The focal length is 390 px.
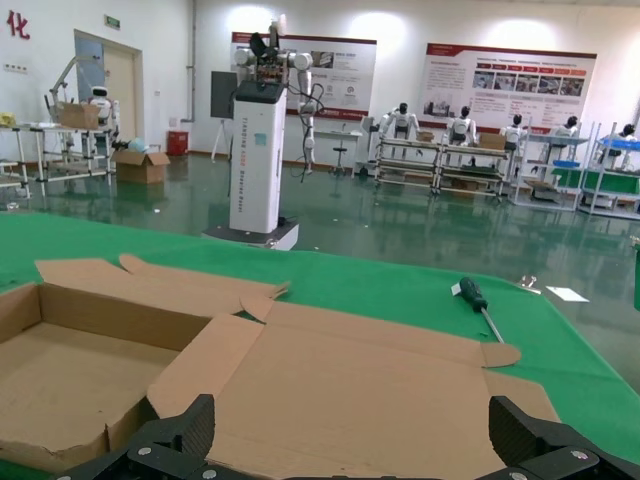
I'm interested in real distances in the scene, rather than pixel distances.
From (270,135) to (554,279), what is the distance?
245.5 centimetres

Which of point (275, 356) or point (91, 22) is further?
point (91, 22)

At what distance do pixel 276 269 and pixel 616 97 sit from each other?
23.505ft

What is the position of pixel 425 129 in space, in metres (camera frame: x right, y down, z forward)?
(1.677, -1.835, 6.351)

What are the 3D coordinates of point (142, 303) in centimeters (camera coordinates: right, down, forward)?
(-21.1, 7.2, 45.8)

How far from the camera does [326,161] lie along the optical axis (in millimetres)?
6650

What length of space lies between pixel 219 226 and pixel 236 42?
197.41 inches

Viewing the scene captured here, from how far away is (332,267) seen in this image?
754 mm

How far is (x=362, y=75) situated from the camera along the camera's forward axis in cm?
625.7

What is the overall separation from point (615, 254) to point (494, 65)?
3.548 m

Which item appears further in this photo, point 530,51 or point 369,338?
point 530,51

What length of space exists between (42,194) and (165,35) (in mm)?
3688

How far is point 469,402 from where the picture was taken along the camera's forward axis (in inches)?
13.49

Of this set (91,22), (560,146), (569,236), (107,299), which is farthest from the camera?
(560,146)

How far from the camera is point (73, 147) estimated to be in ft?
16.964

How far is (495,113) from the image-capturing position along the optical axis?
20.123 ft

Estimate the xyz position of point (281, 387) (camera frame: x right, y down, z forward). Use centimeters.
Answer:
(-3.5, 12.4, 33.5)

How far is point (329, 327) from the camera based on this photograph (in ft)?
1.417

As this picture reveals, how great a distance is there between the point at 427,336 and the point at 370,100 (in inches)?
252.47

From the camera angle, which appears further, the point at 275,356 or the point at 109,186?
the point at 109,186

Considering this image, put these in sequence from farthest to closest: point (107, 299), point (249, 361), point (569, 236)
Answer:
point (569, 236) → point (107, 299) → point (249, 361)

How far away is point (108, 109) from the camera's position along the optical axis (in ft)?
16.559

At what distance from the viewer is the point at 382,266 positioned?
30.77 inches
